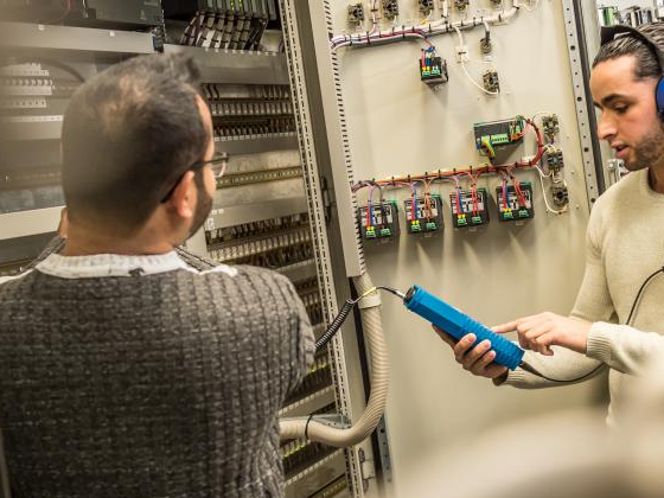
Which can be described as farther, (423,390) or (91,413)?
(423,390)

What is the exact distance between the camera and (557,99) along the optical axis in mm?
2713

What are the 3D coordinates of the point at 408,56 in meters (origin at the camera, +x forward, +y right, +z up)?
(2.82, 0.24, 0.60)

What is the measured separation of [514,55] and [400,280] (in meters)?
0.80

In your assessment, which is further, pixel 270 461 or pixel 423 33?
pixel 423 33

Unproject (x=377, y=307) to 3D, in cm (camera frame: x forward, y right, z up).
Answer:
(273, 14, -18)

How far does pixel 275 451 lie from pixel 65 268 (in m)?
0.47

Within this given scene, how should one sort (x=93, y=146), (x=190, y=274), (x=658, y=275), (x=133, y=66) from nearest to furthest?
(x=93, y=146), (x=133, y=66), (x=190, y=274), (x=658, y=275)

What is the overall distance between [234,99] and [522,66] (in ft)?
3.06

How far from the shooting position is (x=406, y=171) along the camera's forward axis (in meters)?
2.87

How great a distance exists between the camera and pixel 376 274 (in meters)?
2.94

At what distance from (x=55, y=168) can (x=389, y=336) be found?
1.30m

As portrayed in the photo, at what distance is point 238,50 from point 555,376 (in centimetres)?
174

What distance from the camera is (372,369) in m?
2.69

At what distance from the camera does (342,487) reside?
2.93 meters

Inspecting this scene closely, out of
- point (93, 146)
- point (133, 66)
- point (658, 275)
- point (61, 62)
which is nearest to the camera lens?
point (93, 146)

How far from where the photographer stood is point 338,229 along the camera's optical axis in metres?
2.82

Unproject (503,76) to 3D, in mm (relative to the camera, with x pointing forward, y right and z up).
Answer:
(2749, 528, 532)

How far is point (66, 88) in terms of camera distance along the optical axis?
2.25 meters

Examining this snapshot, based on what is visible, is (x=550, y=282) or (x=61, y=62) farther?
(x=550, y=282)

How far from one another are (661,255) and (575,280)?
3.45 feet

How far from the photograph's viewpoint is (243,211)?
2.88m

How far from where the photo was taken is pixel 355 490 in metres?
2.72
